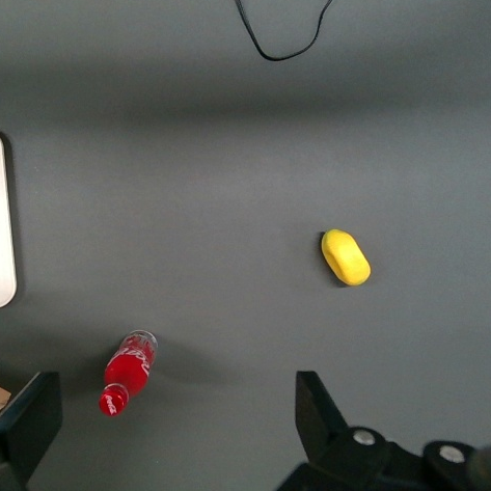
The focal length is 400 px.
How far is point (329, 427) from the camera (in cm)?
10.4
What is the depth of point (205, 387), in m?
0.611
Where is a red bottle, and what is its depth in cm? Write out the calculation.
Position in the image: (128, 369)
Endpoints: (109, 361), (145, 384)
Size in pixels = √((145 - 109)² + (384 - 361)²) = 43 px
True size ≈ 5.2 cm
Depth = focal length × true size / size in pixels = 400 × 5.2 / 43 = 48.4 cm
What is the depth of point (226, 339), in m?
0.607
